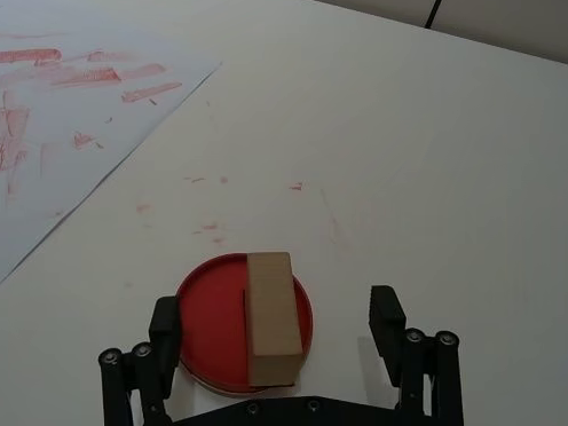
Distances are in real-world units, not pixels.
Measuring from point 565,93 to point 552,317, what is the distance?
0.207 metres

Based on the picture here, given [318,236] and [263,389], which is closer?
[263,389]

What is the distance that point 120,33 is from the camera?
325mm

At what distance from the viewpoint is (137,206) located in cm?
24.2

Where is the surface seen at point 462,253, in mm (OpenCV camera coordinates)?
(100, 23, 259)

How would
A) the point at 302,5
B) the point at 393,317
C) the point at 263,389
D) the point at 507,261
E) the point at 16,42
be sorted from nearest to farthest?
1. the point at 393,317
2. the point at 263,389
3. the point at 507,261
4. the point at 16,42
5. the point at 302,5

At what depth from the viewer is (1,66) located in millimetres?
286

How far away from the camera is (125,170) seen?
25.5cm

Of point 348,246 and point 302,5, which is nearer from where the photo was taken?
point 348,246

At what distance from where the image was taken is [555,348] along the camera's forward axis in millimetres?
233

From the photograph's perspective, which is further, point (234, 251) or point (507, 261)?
point (507, 261)

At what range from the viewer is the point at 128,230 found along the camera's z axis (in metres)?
0.233

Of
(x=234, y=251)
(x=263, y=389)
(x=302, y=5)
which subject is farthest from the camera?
(x=302, y=5)

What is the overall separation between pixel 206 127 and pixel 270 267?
0.133 metres

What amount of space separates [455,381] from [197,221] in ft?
0.487

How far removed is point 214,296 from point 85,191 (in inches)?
3.82

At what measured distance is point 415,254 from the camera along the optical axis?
0.830ft

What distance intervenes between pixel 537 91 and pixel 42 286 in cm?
37.1

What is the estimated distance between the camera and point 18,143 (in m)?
0.254

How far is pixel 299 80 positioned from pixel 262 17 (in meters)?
0.082

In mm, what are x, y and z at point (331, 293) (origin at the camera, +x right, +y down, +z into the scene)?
(24, 40, 231)

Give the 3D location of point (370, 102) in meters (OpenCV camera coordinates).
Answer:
(0.062, -0.080, 0.323)

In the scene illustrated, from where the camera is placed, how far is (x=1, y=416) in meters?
0.176
